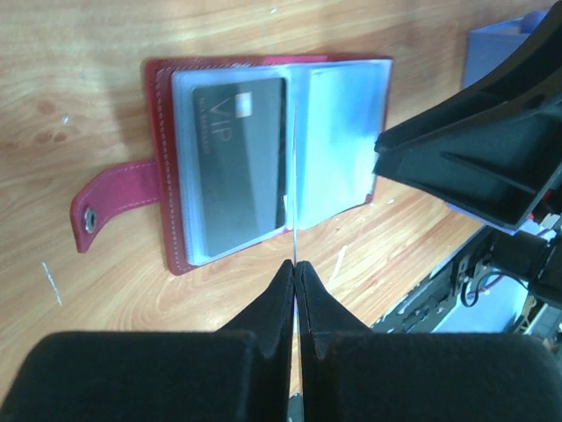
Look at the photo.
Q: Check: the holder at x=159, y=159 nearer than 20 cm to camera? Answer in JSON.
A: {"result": true}
